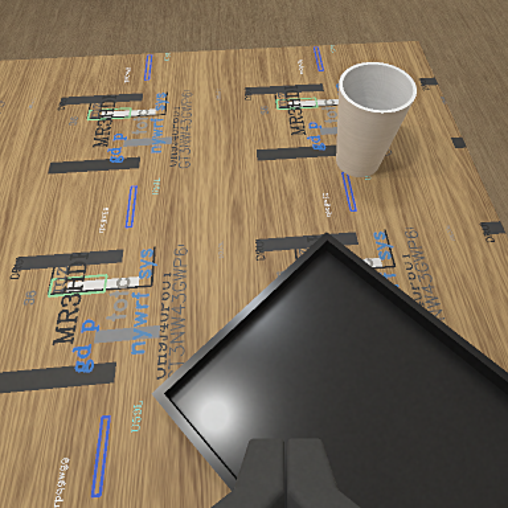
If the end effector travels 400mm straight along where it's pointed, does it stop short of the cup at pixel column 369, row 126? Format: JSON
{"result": false}
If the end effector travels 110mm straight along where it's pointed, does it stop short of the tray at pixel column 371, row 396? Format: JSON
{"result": true}
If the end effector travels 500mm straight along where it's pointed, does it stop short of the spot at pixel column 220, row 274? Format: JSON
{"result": false}
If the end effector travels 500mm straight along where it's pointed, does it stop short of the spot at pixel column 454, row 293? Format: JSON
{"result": false}
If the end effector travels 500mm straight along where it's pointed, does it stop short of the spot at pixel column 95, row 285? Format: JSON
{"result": false}
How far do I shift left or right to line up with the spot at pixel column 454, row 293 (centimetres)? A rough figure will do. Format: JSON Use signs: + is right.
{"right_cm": 15}
